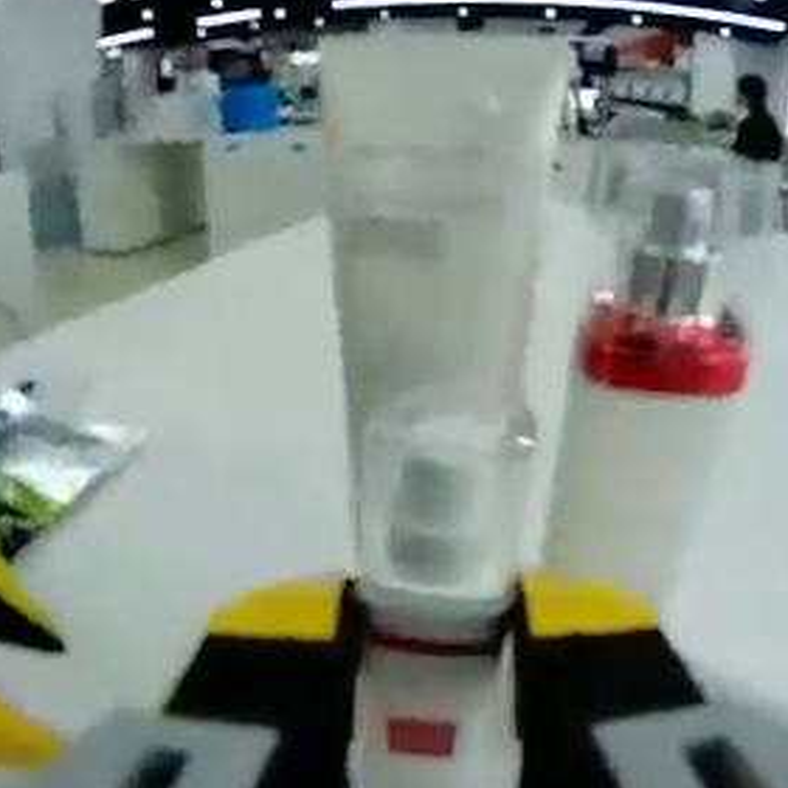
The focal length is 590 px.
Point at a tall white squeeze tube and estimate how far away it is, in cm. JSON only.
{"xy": [443, 122], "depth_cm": 12.3}
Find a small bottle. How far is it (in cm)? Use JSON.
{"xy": [662, 347], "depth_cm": 11.2}
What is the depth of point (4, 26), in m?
2.87
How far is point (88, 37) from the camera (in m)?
3.45
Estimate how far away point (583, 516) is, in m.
0.13
